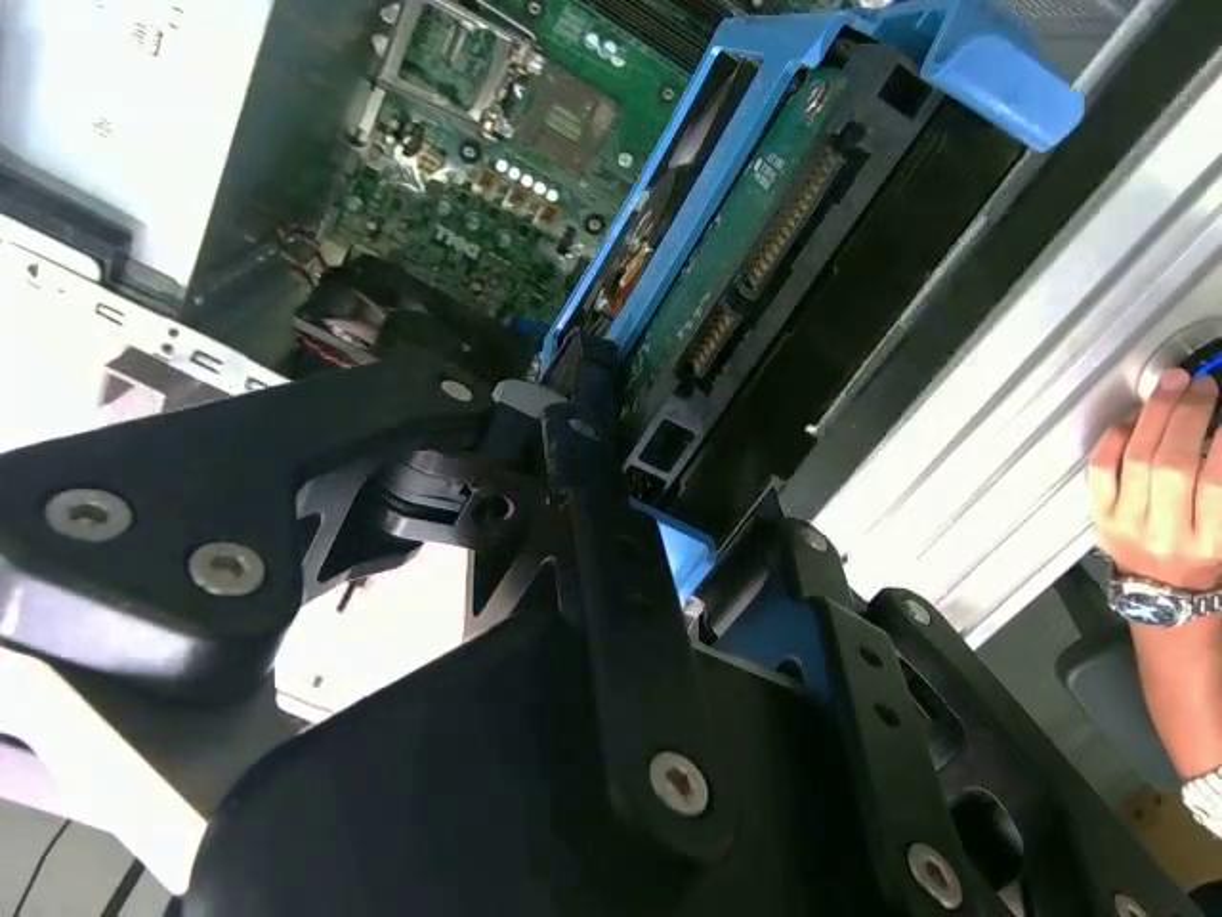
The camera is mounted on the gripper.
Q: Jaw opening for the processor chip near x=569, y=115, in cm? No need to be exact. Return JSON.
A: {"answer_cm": 4}
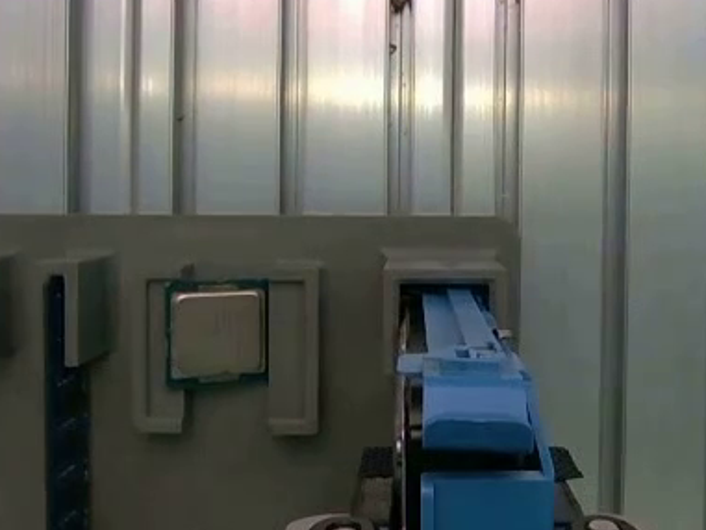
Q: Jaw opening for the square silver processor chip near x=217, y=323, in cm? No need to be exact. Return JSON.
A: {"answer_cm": 3}
